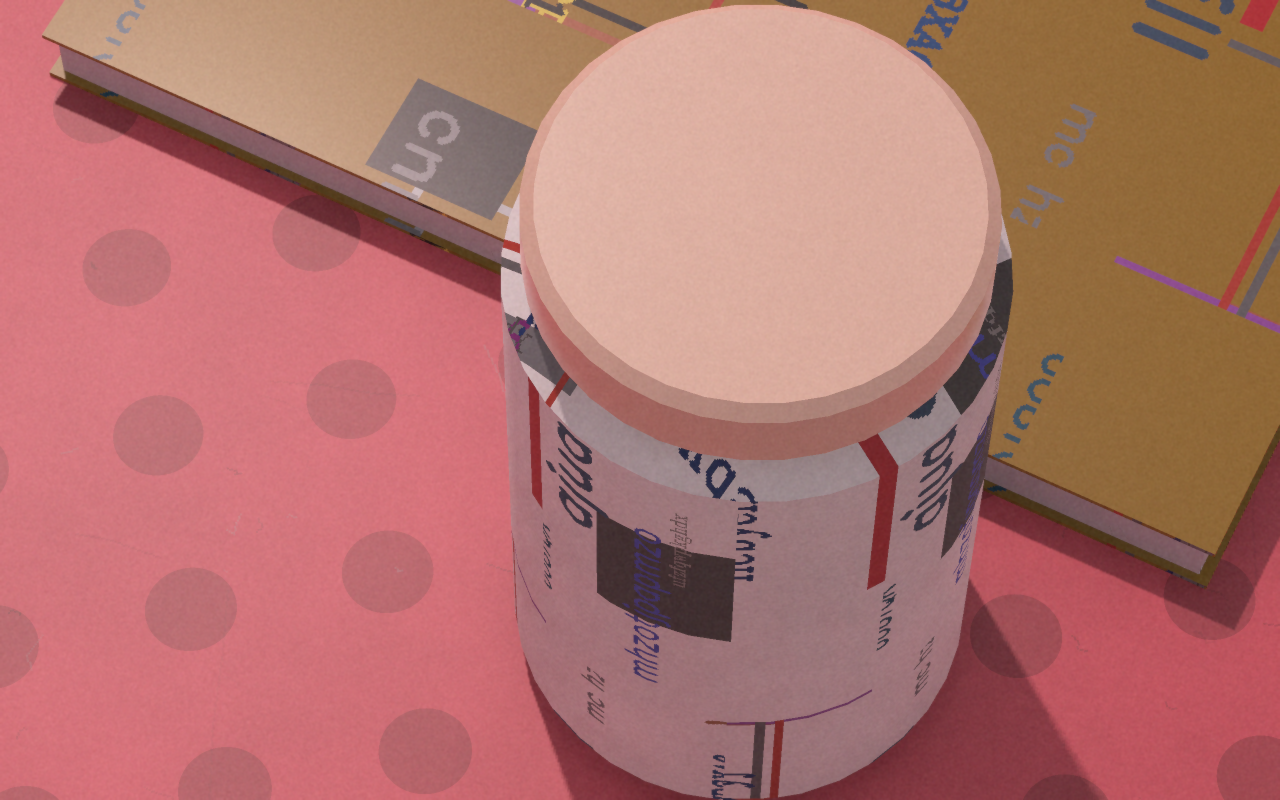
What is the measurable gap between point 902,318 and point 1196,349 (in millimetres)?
144

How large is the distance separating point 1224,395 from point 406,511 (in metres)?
0.14

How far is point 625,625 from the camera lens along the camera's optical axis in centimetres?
69.3

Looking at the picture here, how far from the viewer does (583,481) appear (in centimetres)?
66.1

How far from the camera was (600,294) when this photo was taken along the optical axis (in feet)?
2.09

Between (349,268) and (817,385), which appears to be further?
(349,268)

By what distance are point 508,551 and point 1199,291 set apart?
0.400 feet

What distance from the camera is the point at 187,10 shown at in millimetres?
799

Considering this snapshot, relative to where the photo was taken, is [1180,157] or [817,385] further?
[1180,157]

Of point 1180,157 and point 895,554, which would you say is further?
point 1180,157

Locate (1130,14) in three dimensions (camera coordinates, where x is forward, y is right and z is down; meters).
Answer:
(0.799, 0.084, -0.066)

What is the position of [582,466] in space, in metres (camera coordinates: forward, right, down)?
(0.657, -0.008, 0.009)

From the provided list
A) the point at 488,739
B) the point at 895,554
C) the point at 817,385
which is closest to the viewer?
the point at 817,385

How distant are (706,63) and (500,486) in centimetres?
13.5

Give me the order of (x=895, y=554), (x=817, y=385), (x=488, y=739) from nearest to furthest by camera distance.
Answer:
(x=817, y=385) → (x=895, y=554) → (x=488, y=739)

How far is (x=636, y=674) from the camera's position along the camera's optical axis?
2.319ft

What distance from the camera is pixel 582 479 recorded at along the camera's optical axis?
66.1 centimetres

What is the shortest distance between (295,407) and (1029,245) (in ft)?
0.41

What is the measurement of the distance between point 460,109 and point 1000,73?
92 millimetres

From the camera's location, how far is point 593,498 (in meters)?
0.66

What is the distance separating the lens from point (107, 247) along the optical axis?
79.2 centimetres

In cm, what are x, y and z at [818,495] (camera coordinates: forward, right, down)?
(64.6, 2.5, 1.3)

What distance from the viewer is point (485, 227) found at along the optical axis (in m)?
0.78
